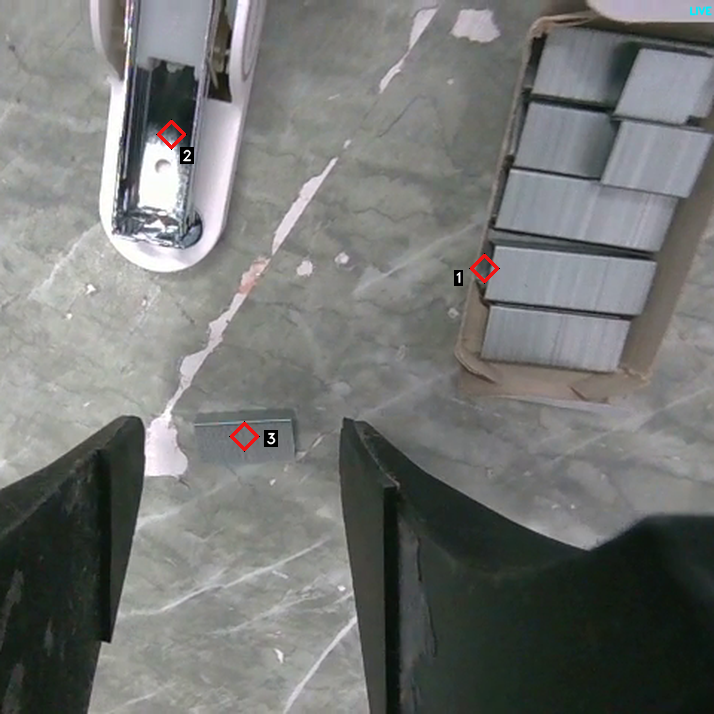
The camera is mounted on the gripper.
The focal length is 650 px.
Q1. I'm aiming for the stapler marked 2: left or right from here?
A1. left

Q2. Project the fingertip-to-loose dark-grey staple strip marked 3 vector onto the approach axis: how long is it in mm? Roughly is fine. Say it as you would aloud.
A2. ten millimetres

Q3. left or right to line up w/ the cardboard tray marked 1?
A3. right

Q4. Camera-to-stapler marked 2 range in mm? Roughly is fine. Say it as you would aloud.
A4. one hundred twenty-seven millimetres

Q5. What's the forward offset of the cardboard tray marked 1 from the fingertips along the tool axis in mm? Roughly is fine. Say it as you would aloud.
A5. twenty-five millimetres

